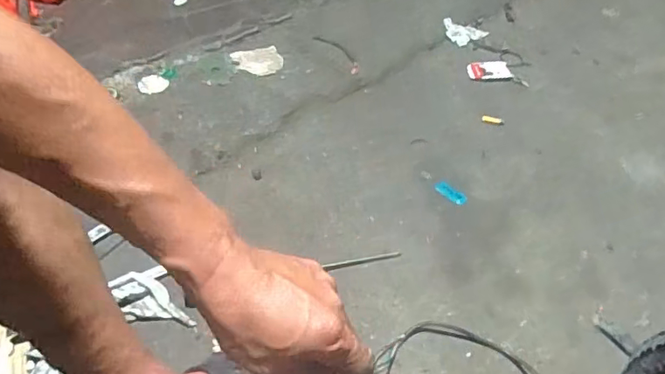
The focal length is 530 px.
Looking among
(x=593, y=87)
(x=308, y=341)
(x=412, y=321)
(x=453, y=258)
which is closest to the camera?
(x=308, y=341)

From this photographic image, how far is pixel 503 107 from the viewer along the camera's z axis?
3.160 ft

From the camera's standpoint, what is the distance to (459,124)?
3.069 feet

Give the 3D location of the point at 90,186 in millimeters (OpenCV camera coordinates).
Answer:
(-130, 0, 287)

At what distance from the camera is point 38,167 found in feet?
0.932

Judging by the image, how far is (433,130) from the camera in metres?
0.925

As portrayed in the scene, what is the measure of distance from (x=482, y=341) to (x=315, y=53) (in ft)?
1.981

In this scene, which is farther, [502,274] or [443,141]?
[443,141]

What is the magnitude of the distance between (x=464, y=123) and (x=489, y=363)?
0.428 meters

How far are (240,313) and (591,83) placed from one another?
0.949 meters

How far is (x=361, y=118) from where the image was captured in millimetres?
950

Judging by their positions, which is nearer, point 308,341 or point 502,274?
point 308,341

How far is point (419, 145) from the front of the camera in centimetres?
91.1

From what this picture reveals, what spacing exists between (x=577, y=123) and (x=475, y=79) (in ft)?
0.648

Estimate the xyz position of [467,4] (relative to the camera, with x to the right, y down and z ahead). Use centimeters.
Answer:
(28.8, -39.0, 113.9)

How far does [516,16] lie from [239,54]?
601mm

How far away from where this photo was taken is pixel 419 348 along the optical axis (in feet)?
2.227

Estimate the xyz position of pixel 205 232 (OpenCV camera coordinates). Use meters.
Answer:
(-0.073, 0.026, 0.306)

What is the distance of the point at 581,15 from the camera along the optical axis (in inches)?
46.02

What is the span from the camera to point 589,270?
2.452 ft

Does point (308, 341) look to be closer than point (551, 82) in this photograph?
Yes

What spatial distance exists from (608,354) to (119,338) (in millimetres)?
575

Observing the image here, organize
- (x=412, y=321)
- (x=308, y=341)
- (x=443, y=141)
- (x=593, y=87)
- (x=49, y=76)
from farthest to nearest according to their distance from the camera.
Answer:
(x=593, y=87)
(x=443, y=141)
(x=412, y=321)
(x=308, y=341)
(x=49, y=76)
